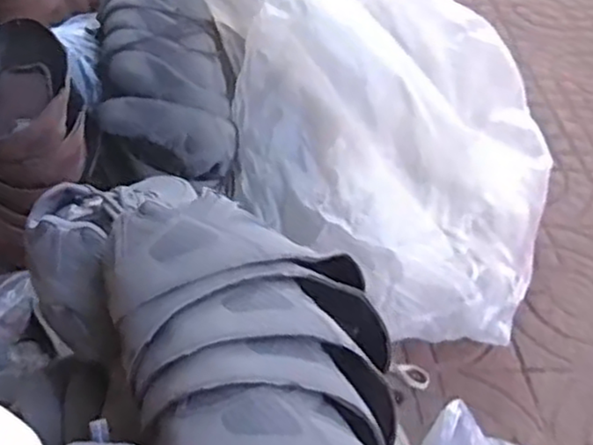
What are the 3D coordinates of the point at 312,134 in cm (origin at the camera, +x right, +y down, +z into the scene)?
(1.8, -12.2, 96.0)

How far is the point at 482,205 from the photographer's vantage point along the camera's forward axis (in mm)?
1062

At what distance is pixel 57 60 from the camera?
33.80 inches

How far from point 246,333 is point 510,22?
1.23m

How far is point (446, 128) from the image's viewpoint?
106.0 centimetres

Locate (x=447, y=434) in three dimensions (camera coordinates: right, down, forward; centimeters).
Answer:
(16.1, 23.5, 89.5)

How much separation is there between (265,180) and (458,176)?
0.28 m

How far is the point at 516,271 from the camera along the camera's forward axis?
1094mm

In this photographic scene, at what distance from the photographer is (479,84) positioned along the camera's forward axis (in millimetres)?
1165

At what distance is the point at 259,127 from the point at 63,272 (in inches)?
17.54

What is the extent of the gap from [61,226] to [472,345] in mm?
666

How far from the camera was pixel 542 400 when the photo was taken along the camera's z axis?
1068 mm

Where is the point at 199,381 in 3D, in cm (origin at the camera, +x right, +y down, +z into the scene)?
(-7.0, 10.8, 50.0)

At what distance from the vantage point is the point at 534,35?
4.961ft

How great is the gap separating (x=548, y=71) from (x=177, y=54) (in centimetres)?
81.6

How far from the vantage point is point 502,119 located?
116.7 centimetres

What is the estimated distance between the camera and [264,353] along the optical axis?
1.677 feet
